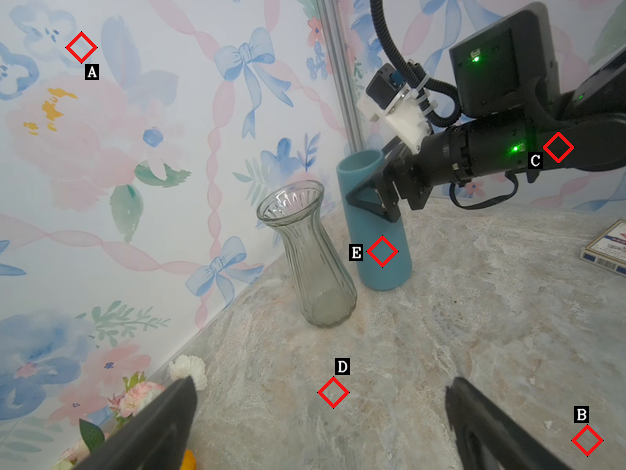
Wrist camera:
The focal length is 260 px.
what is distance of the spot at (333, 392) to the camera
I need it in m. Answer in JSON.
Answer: {"result_m": 0.361}
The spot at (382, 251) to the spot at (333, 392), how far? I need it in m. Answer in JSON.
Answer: {"result_m": 0.208}
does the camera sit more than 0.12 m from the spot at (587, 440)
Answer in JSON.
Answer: {"result": true}
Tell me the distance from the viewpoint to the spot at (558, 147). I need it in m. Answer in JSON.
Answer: {"result_m": 0.212}
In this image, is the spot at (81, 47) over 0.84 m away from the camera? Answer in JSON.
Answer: {"result": false}
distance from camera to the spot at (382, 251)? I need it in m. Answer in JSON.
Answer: {"result_m": 0.422}
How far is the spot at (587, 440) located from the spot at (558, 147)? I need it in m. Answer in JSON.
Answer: {"result_m": 0.265}
